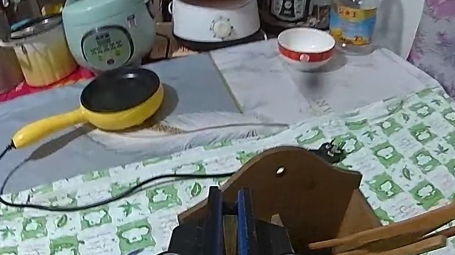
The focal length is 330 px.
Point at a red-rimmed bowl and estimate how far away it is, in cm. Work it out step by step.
Location: (308, 48)
Edge pixels: (278, 49), (334, 49)
Size in pixels = 334 − 278 = 56 px
Real size ≈ 11.3 cm
Distance from the camera = focal length × real size / size in pixels = 330 × 11.3 / 56 = 66.6 cm
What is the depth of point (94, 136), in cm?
53.6
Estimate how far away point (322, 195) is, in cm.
24.3
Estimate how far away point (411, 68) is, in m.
0.674
